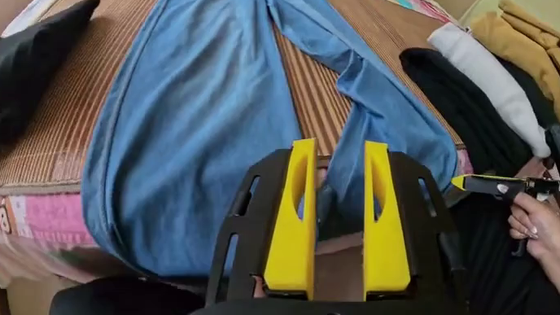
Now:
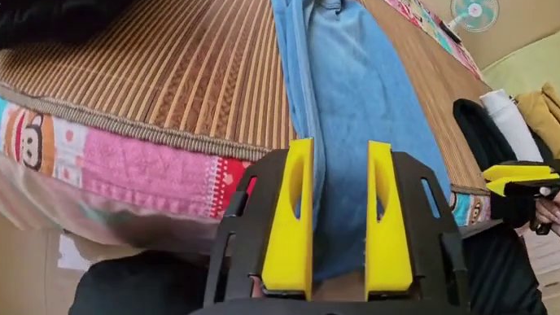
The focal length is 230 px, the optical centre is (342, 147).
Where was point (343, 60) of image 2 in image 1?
[221, 60]
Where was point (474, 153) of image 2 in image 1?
[437, 106]
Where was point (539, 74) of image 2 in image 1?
[520, 4]
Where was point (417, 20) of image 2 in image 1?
out of view
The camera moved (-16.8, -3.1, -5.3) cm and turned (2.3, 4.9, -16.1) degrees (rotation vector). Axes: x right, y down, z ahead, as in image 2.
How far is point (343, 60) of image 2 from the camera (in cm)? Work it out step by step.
Same point in image 1: (221, 60)
Lens distortion: too large to triangulate
Depth by eye: about 35.0 cm
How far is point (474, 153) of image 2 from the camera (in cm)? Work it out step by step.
Same point in image 1: (437, 106)
Lens distortion: too large to triangulate
Depth by eye: about 56.0 cm
